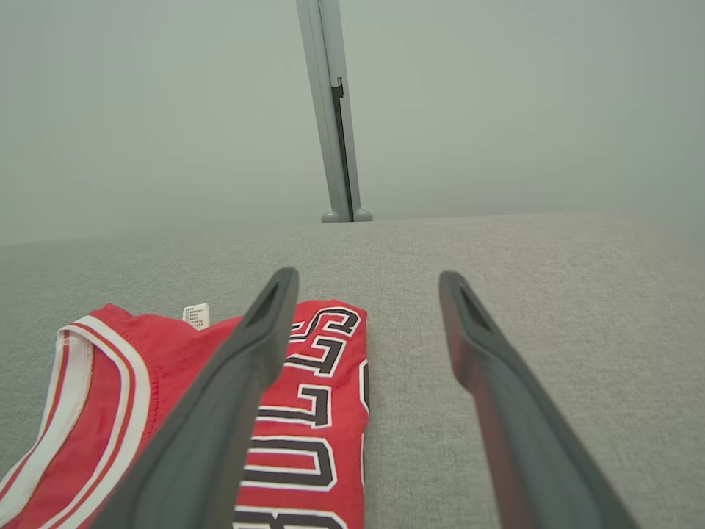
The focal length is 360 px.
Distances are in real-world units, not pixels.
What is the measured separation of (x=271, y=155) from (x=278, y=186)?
66mm

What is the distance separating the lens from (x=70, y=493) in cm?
20.1

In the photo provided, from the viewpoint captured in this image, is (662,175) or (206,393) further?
(662,175)

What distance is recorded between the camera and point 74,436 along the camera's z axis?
0.736ft

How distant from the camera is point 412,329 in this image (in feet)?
0.939

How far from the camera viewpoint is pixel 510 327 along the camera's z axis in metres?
0.278

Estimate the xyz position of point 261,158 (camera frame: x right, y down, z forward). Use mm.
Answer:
(-184, -215, 729)

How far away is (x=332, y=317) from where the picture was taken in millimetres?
251

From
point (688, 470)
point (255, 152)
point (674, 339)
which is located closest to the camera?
point (688, 470)

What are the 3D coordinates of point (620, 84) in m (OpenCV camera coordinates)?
(0.450, -0.302, 0.560)

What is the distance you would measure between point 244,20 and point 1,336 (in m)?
0.560

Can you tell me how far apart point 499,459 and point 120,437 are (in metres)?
0.230

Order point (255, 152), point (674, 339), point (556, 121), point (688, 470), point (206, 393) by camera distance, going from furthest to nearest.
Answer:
point (255, 152) → point (556, 121) → point (674, 339) → point (688, 470) → point (206, 393)

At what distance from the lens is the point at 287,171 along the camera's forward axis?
739 millimetres

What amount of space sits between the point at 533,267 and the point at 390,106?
0.430 metres

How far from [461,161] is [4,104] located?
0.941 metres

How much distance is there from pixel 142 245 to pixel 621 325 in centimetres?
54.2

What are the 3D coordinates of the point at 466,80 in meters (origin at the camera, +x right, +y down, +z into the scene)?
(0.195, -0.316, 0.597)

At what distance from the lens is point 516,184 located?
68.5 cm

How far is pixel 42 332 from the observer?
343 millimetres

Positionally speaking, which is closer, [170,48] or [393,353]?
[393,353]

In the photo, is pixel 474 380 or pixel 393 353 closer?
pixel 474 380

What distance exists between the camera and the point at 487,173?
68.2 centimetres
